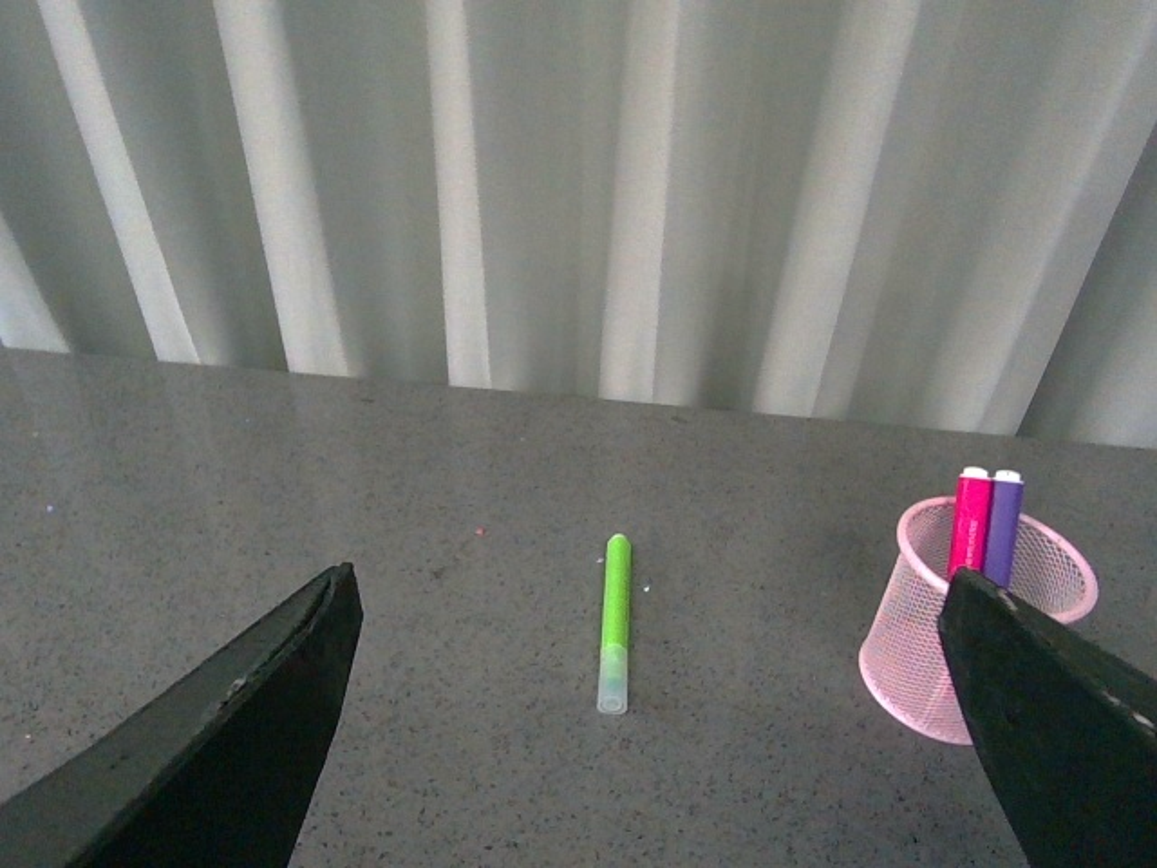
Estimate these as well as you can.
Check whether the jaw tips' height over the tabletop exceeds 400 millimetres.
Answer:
No.
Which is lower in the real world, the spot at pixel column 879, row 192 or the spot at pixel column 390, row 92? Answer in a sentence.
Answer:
The one that's lower is the spot at pixel column 879, row 192.
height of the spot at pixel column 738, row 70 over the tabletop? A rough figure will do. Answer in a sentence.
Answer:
The spot at pixel column 738, row 70 is 284 millimetres above the tabletop.
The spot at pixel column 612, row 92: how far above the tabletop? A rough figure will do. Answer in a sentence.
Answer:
Measured up from the tabletop, the spot at pixel column 612, row 92 is at 263 millimetres.
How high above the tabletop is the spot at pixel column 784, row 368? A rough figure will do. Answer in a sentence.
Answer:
Relative to the tabletop, the height of the spot at pixel column 784, row 368 is 49 millimetres.
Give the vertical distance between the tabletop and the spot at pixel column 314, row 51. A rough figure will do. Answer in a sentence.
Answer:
Relative to the tabletop, the height of the spot at pixel column 314, row 51 is 280 millimetres.
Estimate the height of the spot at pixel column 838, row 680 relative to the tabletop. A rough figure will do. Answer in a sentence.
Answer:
Measured up from the tabletop, the spot at pixel column 838, row 680 is at 0 millimetres.
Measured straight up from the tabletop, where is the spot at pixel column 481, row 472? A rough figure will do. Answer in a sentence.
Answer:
Measured up from the tabletop, the spot at pixel column 481, row 472 is at 0 millimetres.
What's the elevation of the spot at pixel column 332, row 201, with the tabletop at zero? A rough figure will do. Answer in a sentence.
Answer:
Relative to the tabletop, the height of the spot at pixel column 332, row 201 is 167 millimetres.
